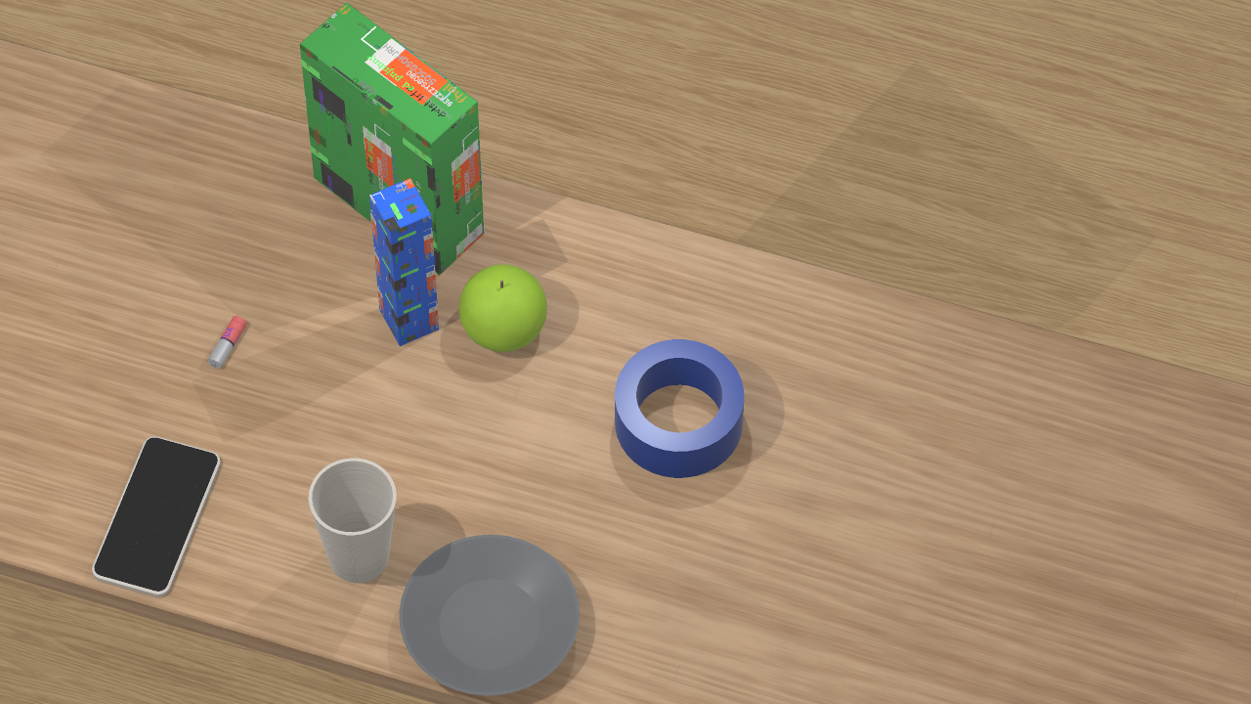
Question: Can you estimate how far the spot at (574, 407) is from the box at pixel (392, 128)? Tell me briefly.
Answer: Somewhere around 0.30 m.

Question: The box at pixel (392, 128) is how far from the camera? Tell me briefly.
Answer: 3.95 m from the camera.

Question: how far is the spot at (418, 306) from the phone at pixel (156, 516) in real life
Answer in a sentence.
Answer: The distance is about 0.30 m.

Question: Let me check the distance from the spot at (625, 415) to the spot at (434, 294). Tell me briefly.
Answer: ~0.20 m

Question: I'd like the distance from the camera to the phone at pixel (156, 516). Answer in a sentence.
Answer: I'd estimate 3.97 m.

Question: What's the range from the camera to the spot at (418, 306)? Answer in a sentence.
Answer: It's about 4.02 m away.

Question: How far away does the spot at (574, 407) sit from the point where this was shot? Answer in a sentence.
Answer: It's about 4.03 m away.

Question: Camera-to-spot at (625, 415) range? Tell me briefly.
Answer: Roughly 3.97 m.

